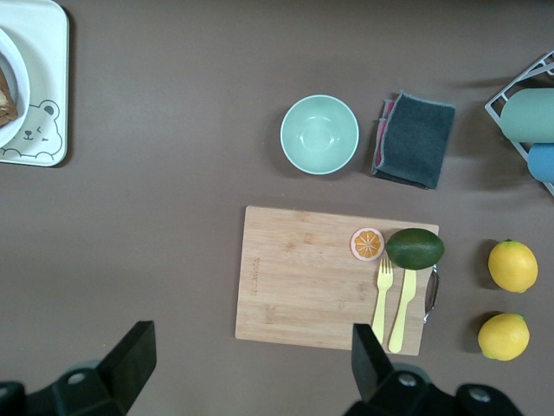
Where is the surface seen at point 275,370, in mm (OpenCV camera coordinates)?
(-6, 297, 616)

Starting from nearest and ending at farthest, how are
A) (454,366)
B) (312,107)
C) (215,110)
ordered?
(312,107) → (215,110) → (454,366)

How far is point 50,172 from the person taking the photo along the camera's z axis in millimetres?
583

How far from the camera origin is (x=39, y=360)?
62.1 cm

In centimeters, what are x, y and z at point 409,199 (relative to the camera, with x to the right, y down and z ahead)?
(22.6, -1.7, 57.8)

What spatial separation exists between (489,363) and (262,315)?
42.6 cm

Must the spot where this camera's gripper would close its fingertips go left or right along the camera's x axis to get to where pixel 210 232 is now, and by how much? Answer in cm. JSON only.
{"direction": "left", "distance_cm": 10.9}

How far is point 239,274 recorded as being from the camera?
59.7cm

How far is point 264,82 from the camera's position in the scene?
561 millimetres

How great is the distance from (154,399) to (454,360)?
1.847 feet

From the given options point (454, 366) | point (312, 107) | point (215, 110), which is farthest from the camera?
point (454, 366)

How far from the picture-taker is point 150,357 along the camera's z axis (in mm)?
145

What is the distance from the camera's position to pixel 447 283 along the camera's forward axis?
0.593 meters

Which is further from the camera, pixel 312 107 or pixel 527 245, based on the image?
pixel 527 245

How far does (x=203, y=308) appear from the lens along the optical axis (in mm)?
605

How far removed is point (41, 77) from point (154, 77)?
0.191 metres

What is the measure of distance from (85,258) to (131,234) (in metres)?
0.097

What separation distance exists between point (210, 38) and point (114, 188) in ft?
0.999

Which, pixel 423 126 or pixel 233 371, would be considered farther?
pixel 233 371

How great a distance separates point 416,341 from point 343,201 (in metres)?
0.284

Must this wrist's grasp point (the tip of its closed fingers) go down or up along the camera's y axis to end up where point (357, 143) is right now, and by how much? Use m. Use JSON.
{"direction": "up", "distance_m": 0.161}

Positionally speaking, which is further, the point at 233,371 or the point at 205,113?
the point at 233,371

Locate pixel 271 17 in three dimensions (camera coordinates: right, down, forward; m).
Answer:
(-0.013, -0.316, 0.550)

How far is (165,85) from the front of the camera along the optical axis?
1.850 ft

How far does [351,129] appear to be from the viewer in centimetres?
52.2

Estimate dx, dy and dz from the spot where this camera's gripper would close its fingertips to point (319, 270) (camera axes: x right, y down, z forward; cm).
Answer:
(8.1, 4.6, 41.6)

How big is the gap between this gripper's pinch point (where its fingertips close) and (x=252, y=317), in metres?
0.451
